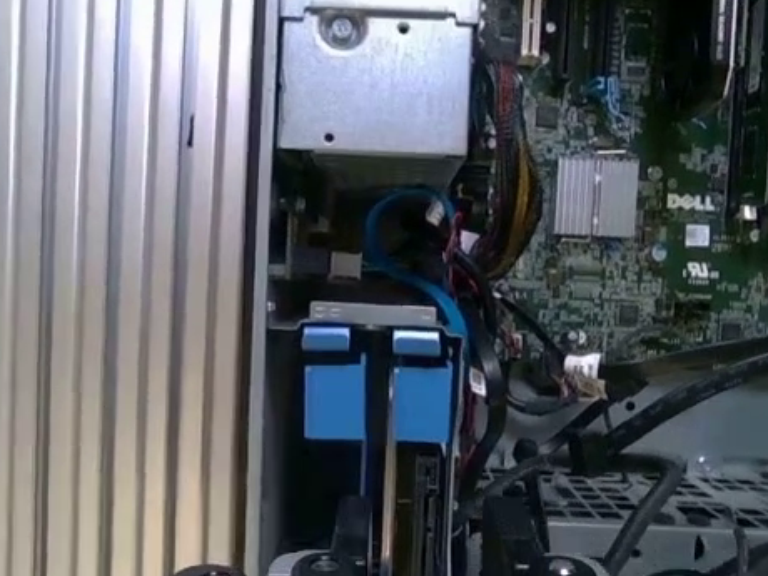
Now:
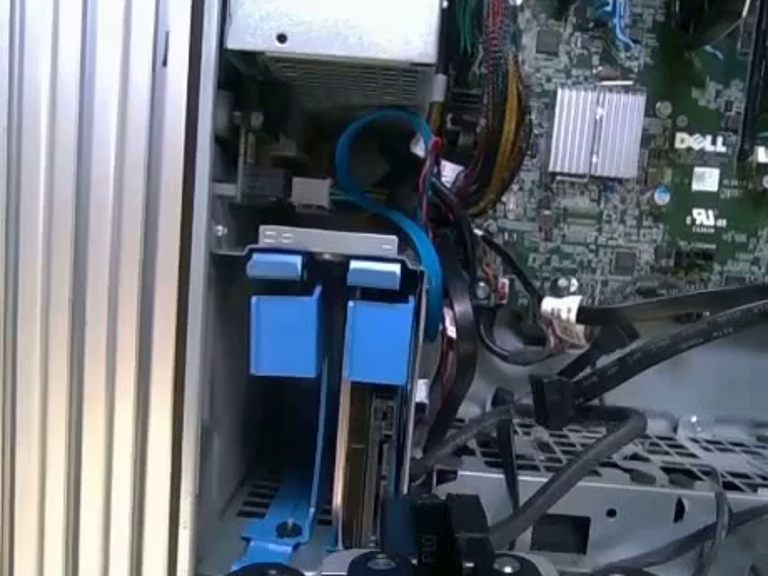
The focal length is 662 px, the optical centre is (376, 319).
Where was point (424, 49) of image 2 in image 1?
[456, 143]
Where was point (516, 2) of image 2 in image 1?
[517, 84]
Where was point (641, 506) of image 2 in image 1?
[664, 545]
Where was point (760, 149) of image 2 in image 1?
[745, 207]
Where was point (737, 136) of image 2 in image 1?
[723, 195]
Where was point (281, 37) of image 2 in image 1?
[328, 137]
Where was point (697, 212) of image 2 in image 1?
[691, 266]
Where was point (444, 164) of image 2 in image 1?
[462, 233]
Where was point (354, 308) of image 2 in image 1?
[399, 374]
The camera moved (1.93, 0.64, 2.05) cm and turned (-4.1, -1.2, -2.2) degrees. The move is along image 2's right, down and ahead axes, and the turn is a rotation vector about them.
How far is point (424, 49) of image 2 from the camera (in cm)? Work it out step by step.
In image 1: (456, 143)
Lens distortion: small
Corrected for the turn = (456, 143) rotated by (4.1, 1.2, 2.2) degrees = (480, 94)
Disparity in x = 480 − 424 = 56 px
Pixels from centre = 480 − 376 = 104 px
Depth = (focal length × move right − pixels from centre × move ahead) ÷ disparity = (662 × 1.93 − 104 × 2.05) ÷ 56 = (1277.66 − 213.2) ÷ 56 = 1064.46 ÷ 56 = 19.0 cm
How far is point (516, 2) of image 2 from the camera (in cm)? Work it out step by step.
In image 1: (517, 84)
Lens distortion: small
Corrected for the turn = (517, 84) rotated by (4.1, 1.2, 2.2) degrees = (546, 34)
Disparity in y = 34 − 2 = 32 px
Pixels from centre = 34 − 319 = -285 px
Depth = (focal length × move down − pixels from centre × move ahead) ÷ disparity = (662 × 0.64 − (-285) × 2.05) ÷ 32 = (423.68 − (-584.25)) ÷ 32 = 1007.93 ÷ 32 = 31.5 cm
